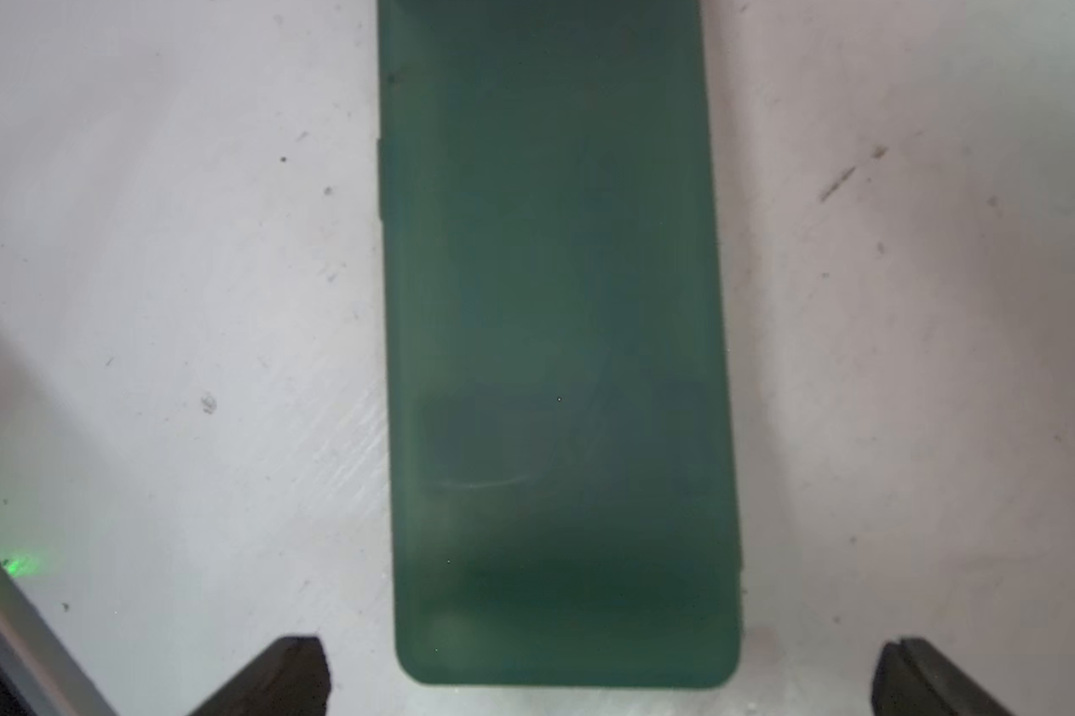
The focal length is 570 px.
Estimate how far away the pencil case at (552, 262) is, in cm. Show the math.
Real size ≈ 7.3 cm
Edge pixels: (385, 268), (718, 257)
Apparent size = √((718 − 385)² + (268 − 257)²) = 333 px
Distance = focal length × real size / apparent size = 570 × 7.3 / 333 = 12.5 cm
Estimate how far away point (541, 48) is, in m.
0.13
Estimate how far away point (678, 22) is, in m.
0.13
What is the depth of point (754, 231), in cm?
13.4
